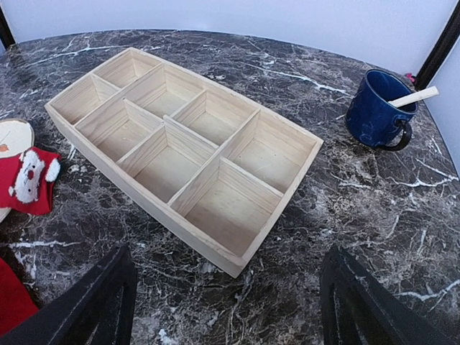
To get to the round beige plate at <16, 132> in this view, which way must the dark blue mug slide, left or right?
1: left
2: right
1
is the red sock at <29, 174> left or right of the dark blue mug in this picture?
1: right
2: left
2
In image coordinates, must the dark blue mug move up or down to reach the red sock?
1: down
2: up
1
